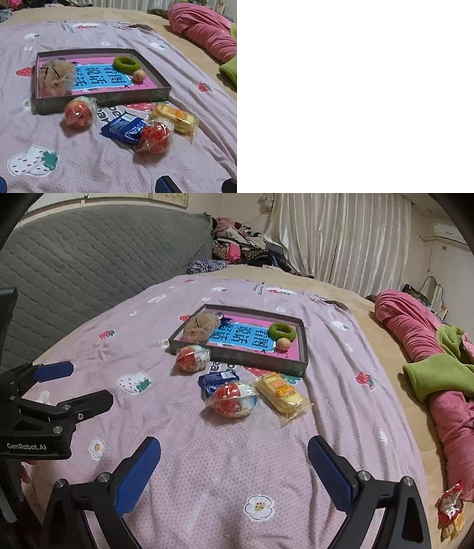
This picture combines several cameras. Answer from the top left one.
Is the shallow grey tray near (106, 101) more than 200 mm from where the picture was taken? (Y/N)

Y

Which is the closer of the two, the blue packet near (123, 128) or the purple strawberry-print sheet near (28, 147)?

the purple strawberry-print sheet

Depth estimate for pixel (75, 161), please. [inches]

9.4 in

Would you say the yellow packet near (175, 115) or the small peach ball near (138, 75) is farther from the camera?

the small peach ball

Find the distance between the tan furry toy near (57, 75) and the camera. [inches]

14.2 in

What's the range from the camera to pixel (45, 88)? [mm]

350 mm

